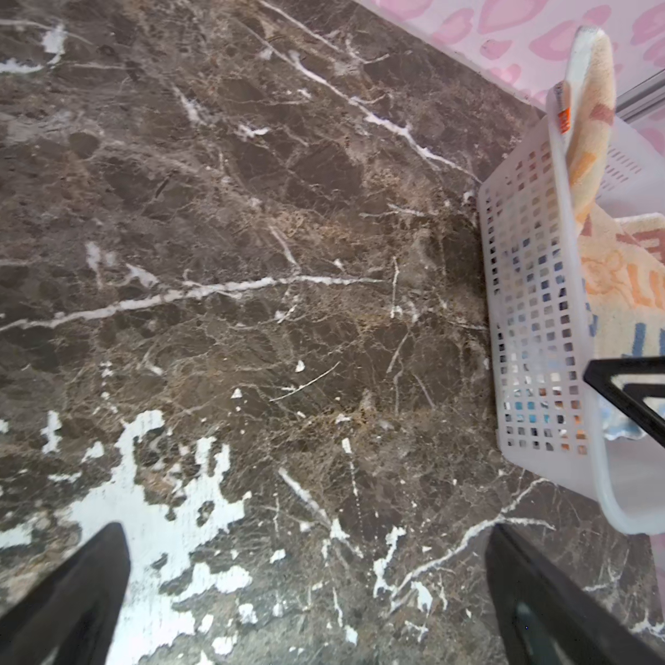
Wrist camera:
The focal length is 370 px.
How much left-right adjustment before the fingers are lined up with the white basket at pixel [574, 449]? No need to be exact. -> 21 cm right
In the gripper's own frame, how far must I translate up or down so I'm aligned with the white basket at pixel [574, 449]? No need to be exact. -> 12 cm down
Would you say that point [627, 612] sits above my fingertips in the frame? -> no
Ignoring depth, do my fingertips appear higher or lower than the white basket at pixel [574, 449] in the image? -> lower
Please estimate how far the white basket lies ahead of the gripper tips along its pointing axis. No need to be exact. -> 15 cm
